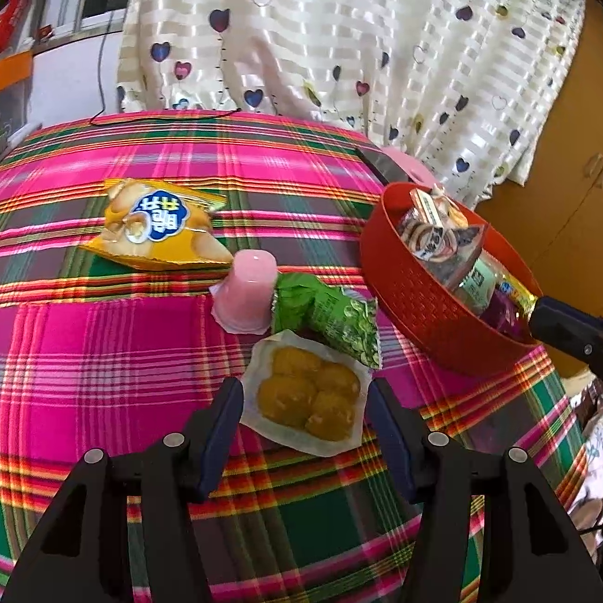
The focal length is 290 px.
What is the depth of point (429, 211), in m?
0.237
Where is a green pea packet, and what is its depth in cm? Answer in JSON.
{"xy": [328, 314], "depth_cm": 15.5}
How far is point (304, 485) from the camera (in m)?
0.129
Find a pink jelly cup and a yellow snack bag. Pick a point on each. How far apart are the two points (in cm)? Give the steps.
Pink jelly cup: at (246, 291), depth ≈ 15.2 cm
Yellow snack bag: at (156, 225), depth ≈ 15.1 cm
Difference in the image plane ≈ 7.0 cm
Depth difference = 15.2 - 15.1 = 0.1 cm
Straight-line distance = sqrt(difference in the image plane^2 + depth difference^2) = sqrt(7.0^2 + 0.1^2) = 7.0 cm
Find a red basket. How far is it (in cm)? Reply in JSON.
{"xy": [420, 301], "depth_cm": 18.8}
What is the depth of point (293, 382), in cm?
14.5
